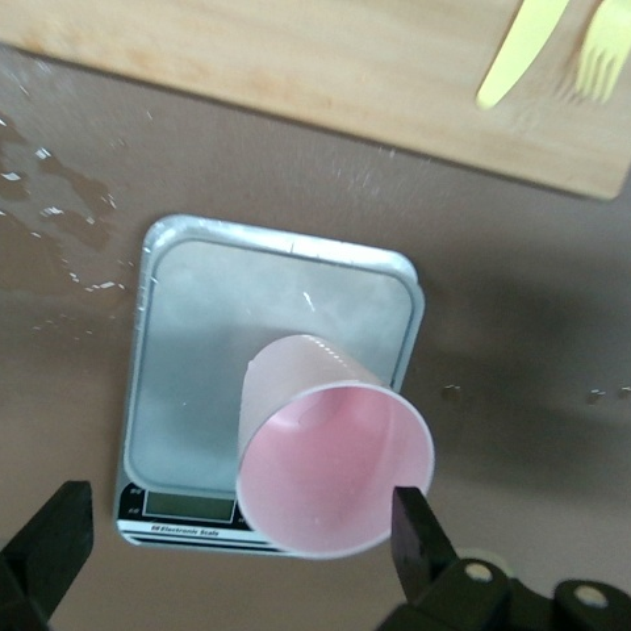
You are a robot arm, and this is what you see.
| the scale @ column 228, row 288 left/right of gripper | Left. |
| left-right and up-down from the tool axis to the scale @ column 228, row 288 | Left by 0.013 m and up by 0.070 m. |
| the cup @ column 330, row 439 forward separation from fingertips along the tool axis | 0.099 m. |
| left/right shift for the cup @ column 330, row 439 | Right by 0.039 m. |
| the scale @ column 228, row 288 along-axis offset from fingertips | 0.093 m. |
